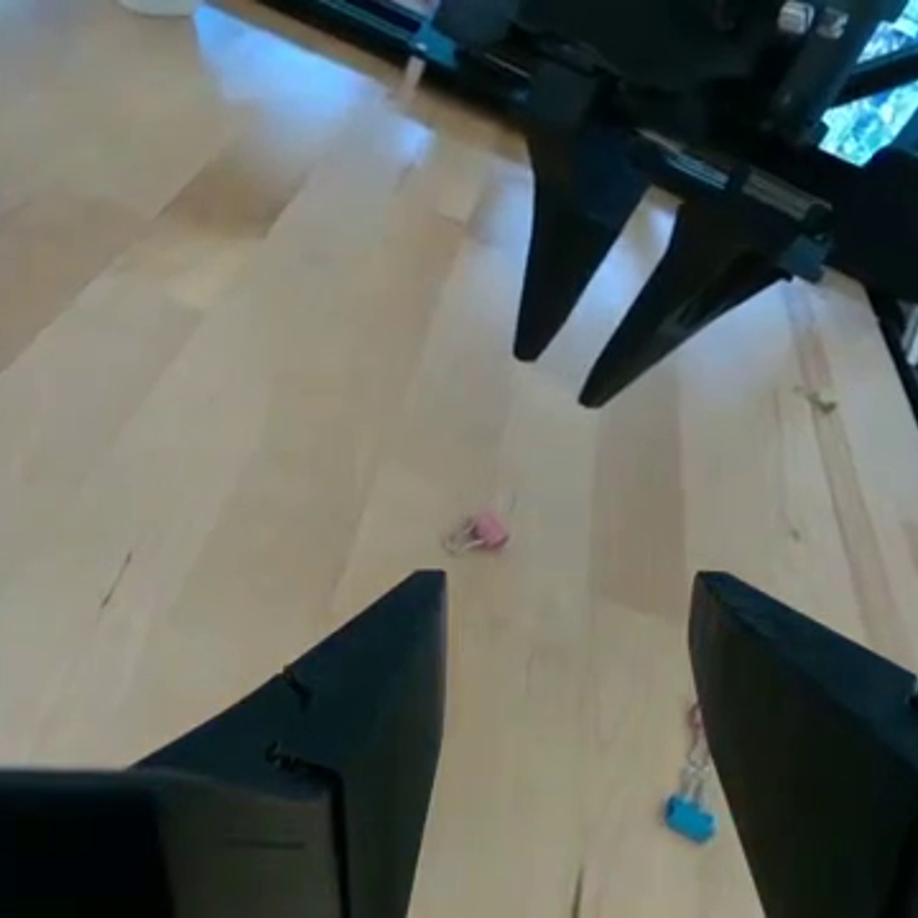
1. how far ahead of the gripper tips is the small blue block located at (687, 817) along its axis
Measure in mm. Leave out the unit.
127
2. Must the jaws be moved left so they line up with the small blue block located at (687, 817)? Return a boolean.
false
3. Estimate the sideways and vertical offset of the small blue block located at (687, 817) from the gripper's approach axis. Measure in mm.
right: 63 / down: 153
